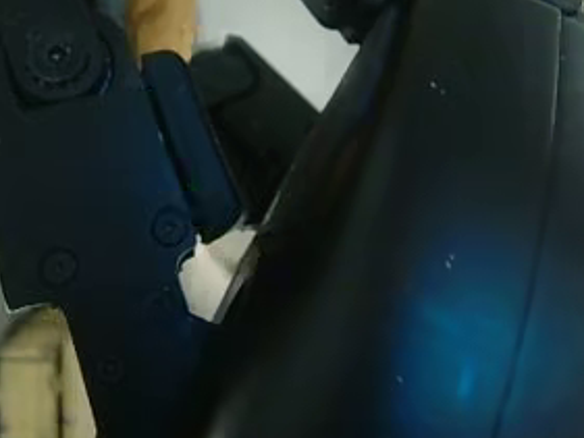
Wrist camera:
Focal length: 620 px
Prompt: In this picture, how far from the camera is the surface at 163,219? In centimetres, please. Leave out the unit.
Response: 7.2

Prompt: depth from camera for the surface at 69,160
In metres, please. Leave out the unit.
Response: 0.071

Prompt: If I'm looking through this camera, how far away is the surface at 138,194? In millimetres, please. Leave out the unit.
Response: 72

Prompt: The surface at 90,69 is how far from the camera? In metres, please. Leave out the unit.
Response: 0.072

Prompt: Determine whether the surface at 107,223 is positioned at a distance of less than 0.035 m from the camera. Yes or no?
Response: no

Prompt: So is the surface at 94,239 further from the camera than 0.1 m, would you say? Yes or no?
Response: no

